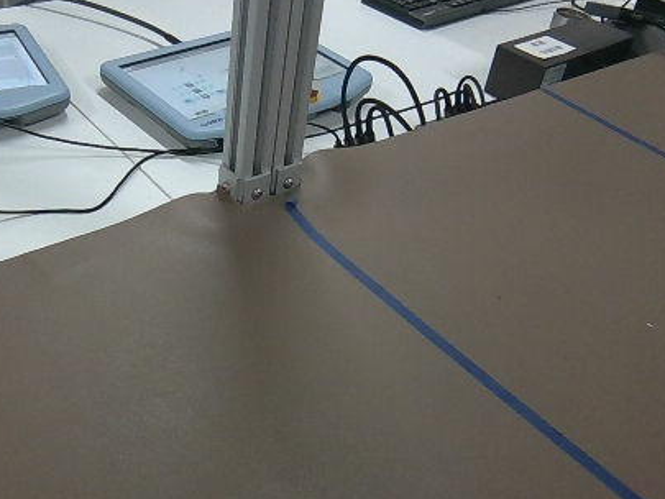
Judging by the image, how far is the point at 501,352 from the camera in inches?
20.81

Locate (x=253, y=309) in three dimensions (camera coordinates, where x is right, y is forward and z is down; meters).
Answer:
(-0.055, 0.524, 0.042)

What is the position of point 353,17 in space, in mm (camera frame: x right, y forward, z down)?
(33, 1251, -375)

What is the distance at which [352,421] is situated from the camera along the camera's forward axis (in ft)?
1.512

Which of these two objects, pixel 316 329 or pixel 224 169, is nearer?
pixel 316 329

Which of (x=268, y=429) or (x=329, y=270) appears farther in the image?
(x=329, y=270)

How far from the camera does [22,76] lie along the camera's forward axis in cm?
89.7

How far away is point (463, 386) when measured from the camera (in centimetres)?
49.8

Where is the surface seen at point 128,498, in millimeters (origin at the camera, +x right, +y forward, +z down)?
(-108, 394, 132)

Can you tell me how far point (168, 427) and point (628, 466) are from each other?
0.896 ft

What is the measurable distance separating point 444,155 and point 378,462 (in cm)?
36.8

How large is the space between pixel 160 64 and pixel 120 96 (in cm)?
6.8

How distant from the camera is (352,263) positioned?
22.83 inches

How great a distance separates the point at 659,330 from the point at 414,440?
0.745 ft

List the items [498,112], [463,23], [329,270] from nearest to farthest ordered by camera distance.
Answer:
1. [329,270]
2. [498,112]
3. [463,23]

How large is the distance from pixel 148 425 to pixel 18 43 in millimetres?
709

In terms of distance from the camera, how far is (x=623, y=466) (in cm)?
46.6

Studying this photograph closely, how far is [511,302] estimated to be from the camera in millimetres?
572

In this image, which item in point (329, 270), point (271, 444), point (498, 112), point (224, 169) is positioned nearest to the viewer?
point (271, 444)

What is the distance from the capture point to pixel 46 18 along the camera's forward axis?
110.3 cm

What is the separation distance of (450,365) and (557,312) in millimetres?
109

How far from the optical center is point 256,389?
0.467 metres

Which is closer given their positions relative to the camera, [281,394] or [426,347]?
[281,394]
